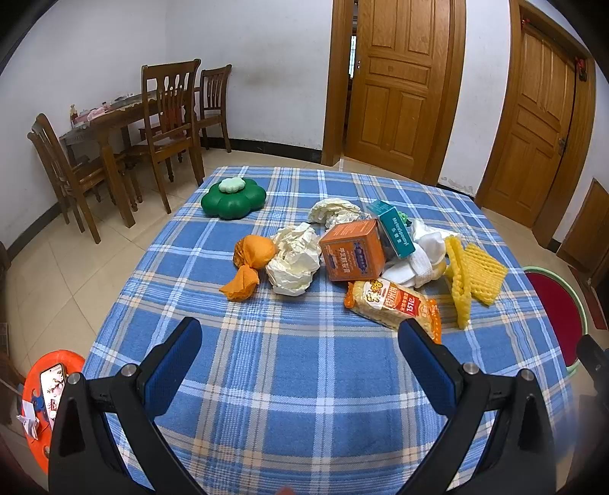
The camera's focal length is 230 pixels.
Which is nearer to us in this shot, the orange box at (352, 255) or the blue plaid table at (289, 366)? The blue plaid table
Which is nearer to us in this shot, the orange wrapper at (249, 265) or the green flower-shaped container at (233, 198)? The orange wrapper
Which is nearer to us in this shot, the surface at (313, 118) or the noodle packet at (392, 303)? The noodle packet at (392, 303)
